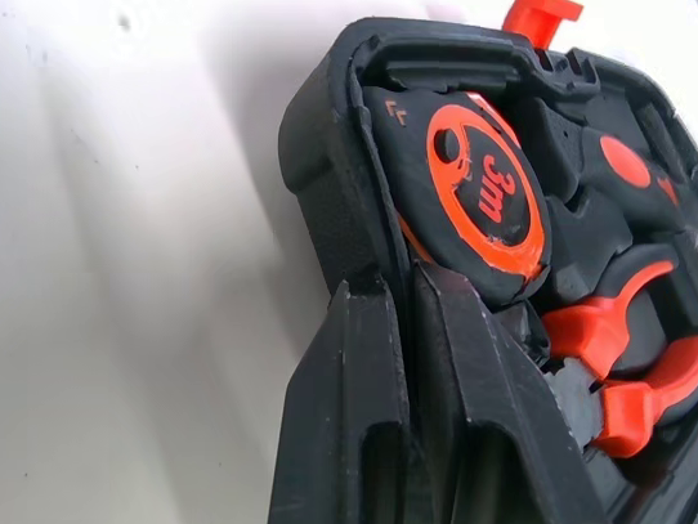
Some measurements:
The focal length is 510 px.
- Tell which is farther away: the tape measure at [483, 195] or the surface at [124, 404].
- the tape measure at [483, 195]
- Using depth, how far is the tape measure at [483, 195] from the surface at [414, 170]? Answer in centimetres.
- roughly 2.1 centimetres
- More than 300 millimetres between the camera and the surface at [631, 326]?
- no
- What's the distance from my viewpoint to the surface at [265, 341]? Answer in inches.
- Around 4.3 inches.
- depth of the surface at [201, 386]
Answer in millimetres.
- Approximately 100 millimetres.
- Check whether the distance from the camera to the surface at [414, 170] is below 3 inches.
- no
